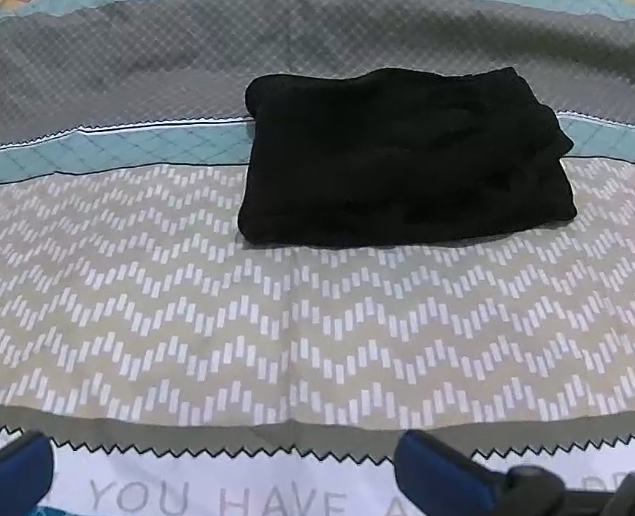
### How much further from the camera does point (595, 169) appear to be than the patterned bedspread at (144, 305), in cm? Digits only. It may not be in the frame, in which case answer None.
11.9

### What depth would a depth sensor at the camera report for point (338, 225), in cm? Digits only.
37.2

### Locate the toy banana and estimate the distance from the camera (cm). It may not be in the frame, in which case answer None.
None

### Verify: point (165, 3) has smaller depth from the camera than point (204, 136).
No

